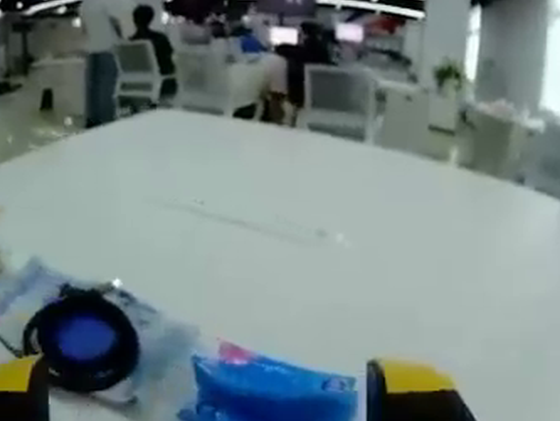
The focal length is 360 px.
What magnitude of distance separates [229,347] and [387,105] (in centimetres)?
277.0

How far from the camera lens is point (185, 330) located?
31.3cm

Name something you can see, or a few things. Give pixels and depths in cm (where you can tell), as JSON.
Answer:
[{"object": "black coiled cable", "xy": [83, 339]}, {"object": "person", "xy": [150, 39], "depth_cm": 255.5}, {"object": "blue tissue pack", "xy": [268, 408], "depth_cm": 23.8}, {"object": "flat blue-and-white packet", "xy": [21, 292], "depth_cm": 30.3}, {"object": "white table", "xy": [365, 266], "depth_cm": 46.7}]

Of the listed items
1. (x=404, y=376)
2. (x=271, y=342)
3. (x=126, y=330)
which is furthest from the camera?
(x=271, y=342)

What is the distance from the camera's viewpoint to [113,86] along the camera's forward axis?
318.4 cm

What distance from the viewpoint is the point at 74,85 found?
3835 mm

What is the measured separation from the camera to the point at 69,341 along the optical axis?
10.57 inches

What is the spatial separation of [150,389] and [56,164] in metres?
0.61

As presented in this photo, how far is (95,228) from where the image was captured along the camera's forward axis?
0.47 meters

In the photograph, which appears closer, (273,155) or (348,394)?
(348,394)

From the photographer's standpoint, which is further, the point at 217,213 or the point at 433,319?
the point at 217,213

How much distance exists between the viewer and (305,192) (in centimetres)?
66.3

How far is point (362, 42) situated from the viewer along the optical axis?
4986mm

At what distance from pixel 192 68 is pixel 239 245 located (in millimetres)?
2481

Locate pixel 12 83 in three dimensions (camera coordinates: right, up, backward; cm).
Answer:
(-372.6, 188.1, -381.5)

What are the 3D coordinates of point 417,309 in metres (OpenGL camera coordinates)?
(0.171, -0.116, -0.401)

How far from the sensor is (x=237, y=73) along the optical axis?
2.32m

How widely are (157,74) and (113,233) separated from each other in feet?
8.45
